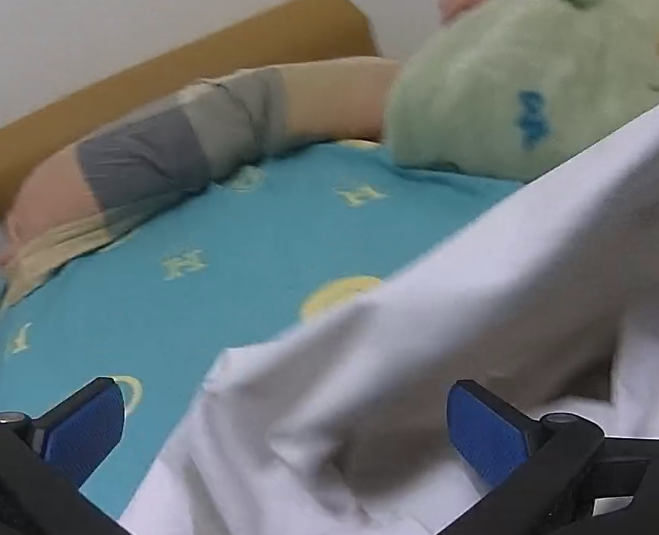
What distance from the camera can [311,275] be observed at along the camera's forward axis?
46.8 cm

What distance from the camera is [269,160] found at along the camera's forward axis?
77.3 cm

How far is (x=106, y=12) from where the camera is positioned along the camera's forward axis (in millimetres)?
1017

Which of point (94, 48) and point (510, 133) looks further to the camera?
point (94, 48)

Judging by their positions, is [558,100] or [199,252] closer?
[558,100]

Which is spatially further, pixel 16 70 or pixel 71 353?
pixel 16 70

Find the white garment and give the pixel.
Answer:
[475, 296]

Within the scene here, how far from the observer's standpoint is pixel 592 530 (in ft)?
0.212

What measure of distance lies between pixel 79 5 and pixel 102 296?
75.6 cm

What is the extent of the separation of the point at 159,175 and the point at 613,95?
546mm

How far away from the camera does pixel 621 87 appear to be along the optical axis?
0.423 meters

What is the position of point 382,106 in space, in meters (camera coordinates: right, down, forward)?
(0.075, -0.224, 0.786)

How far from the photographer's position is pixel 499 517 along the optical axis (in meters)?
0.072

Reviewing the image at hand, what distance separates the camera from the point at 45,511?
2.64 inches

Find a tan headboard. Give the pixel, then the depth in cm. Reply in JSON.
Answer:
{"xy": [157, 80], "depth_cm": 98.7}

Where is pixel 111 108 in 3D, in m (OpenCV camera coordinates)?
(-0.388, -0.283, 0.954)

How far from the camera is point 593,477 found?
0.297ft

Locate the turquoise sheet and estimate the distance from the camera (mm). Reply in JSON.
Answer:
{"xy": [220, 267], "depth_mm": 531}

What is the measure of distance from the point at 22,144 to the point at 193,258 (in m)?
0.580

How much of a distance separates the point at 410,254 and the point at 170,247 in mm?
283
